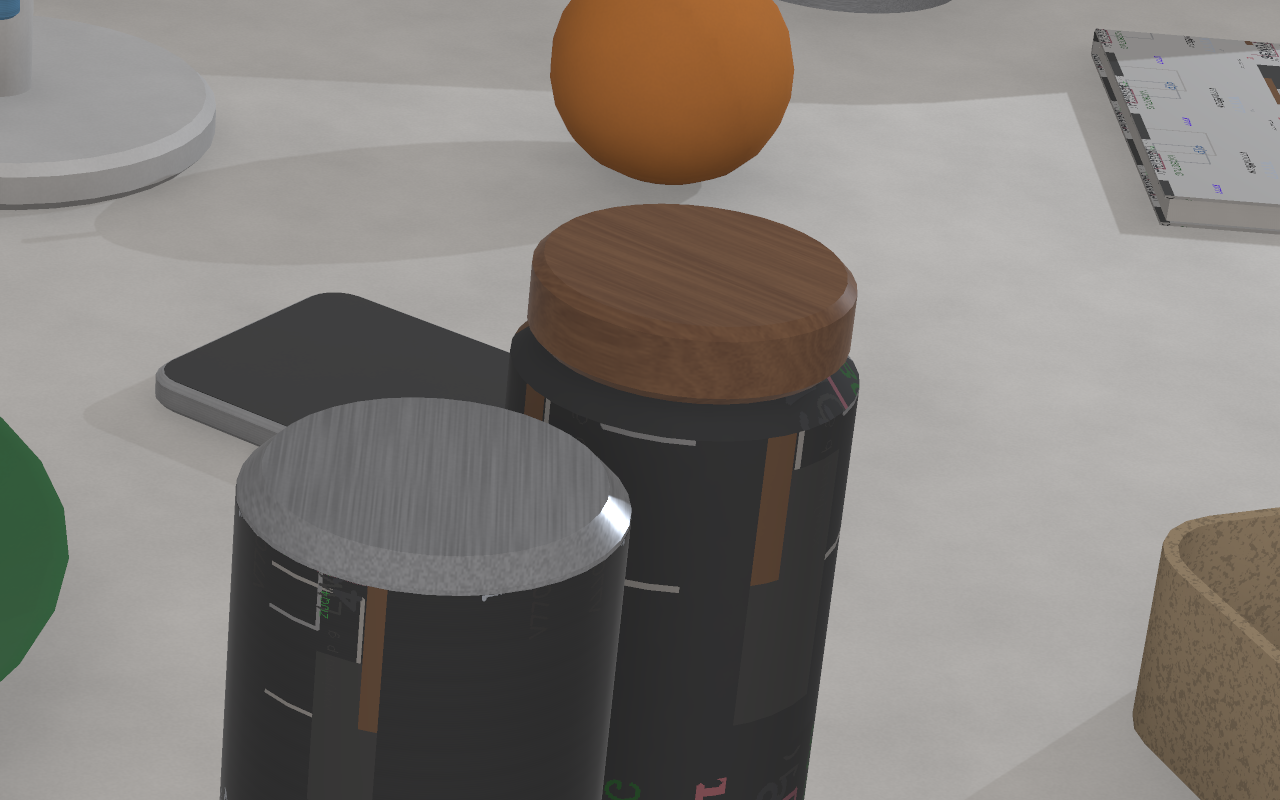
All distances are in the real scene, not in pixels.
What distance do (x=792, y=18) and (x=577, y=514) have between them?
62.9cm

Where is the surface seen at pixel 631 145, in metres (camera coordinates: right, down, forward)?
(-0.002, -0.073, 1.015)

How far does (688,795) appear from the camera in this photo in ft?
2.140

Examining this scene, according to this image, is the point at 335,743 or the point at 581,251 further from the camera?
the point at 581,251

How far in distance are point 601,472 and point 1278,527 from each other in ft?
0.795

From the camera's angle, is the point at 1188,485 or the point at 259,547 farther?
the point at 1188,485

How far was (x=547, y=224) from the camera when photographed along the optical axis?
1.007m

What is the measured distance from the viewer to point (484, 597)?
56.3 centimetres

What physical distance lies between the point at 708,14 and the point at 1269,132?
0.204 meters

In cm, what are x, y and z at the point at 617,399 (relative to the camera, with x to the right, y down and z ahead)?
(-0.4, 0.0, 62.4)

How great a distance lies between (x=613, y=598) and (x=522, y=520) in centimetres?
2.2

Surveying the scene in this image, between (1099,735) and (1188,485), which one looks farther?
(1188,485)

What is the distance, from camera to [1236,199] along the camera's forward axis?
1050mm

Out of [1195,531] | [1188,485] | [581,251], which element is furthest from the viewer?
[1188,485]

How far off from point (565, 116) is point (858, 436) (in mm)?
175

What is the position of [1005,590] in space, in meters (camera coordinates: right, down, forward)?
(0.086, 0.045, 0.833)

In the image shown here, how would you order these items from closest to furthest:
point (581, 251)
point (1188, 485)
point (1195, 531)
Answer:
point (581, 251), point (1195, 531), point (1188, 485)

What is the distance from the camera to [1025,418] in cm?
92.0

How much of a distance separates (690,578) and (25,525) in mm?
198

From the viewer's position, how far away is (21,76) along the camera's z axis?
1.019 m

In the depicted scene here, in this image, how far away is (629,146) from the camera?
1.015 metres

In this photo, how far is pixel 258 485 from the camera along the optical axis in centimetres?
58.1

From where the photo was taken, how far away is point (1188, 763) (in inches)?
29.85
